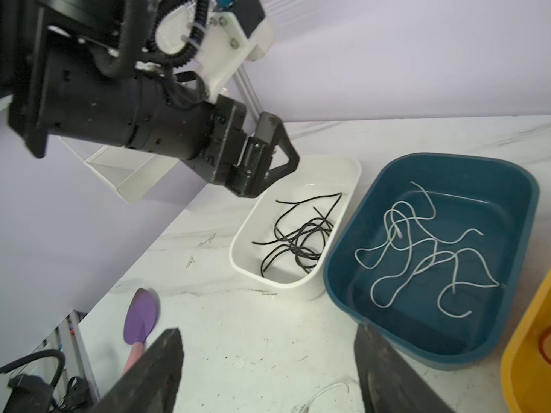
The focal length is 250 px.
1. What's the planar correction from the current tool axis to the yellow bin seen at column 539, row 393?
You'd go 228 mm right and 145 mm down.
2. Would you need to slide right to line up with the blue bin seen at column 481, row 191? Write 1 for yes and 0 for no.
1
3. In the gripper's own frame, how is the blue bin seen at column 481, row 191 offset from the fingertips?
The gripper should go 287 mm right, 59 mm down and 233 mm forward.
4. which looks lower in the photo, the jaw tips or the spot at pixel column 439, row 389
In the photo, the spot at pixel column 439, row 389 appears lower than the jaw tips.
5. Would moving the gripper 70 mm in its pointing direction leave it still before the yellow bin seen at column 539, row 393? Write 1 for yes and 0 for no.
0
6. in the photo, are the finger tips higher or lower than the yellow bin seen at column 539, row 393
The finger tips are higher in the photo.
